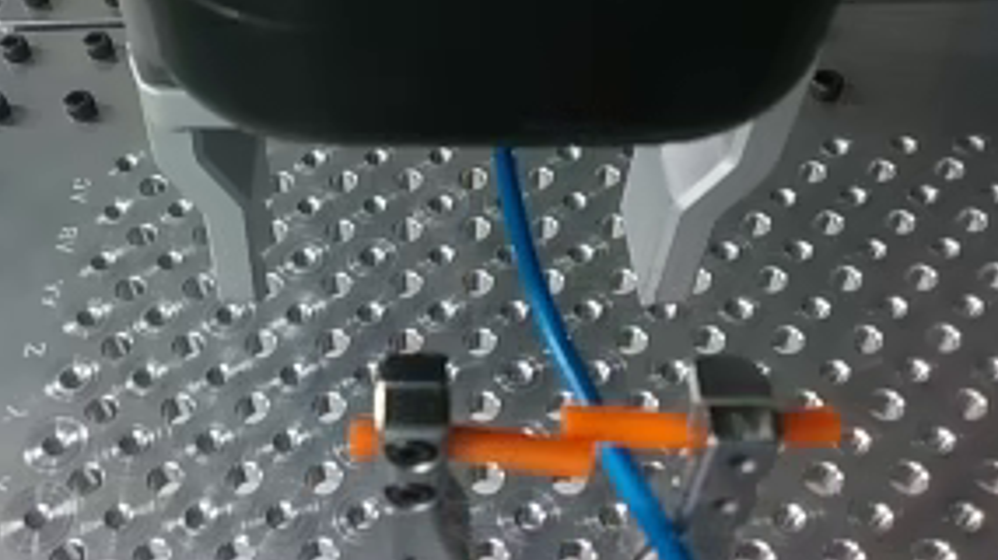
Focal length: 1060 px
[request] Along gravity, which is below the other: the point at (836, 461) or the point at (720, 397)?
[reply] The point at (836, 461).
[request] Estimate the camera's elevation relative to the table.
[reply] 24.1 centimetres.
